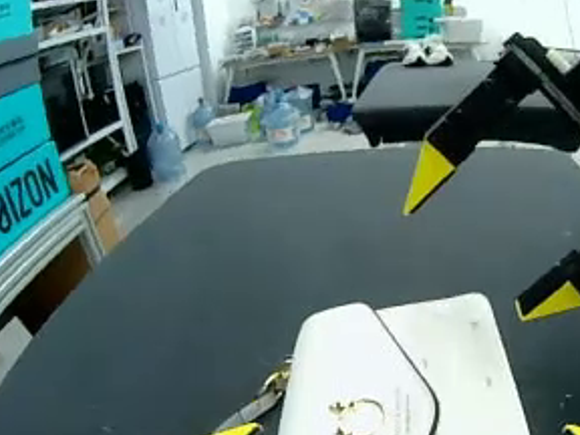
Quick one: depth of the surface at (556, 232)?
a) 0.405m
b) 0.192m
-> a)
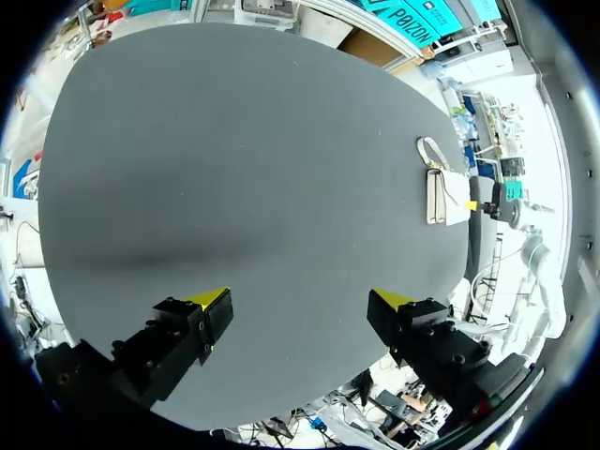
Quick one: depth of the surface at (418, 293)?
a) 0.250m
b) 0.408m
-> b)
